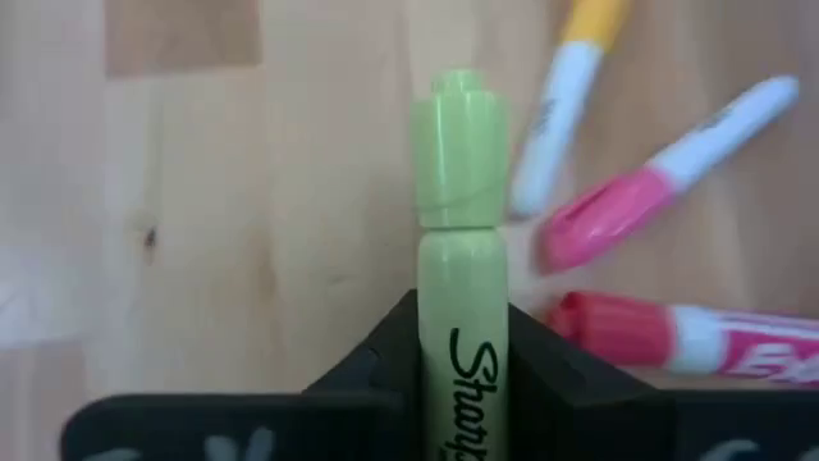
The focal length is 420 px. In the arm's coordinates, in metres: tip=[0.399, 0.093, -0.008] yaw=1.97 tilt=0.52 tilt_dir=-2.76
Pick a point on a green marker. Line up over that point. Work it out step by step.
Green marker: at (457, 243)
Where the gripper would land: (452, 304)
Gap right in the picture ~ -0.003 m
Gap up in the picture ~ 0.011 m
Picture right, in the arm's axes = (cos(yaw), sin(yaw)) = (cos(1.97), sin(1.97)) = (-0.389, 0.921)
Picture up, in the arm's axes = (-sin(yaw), cos(yaw)) = (-0.921, -0.389)
Move = gap right * picture right + gap up * picture up = -0.003 * (-0.389, 0.921) + 0.011 * (-0.921, -0.389) = (-0.009, -0.007) m
New position = tip + move = (0.399, 0.093) + (-0.009, -0.007) = (0.390, 0.086) m
Length of the move = sqrt((-0.009)**2 + (-0.007)**2) = 0.011 m
Lined up to begin with (within 0.02 m)? 0.011 < 0.02, so yes
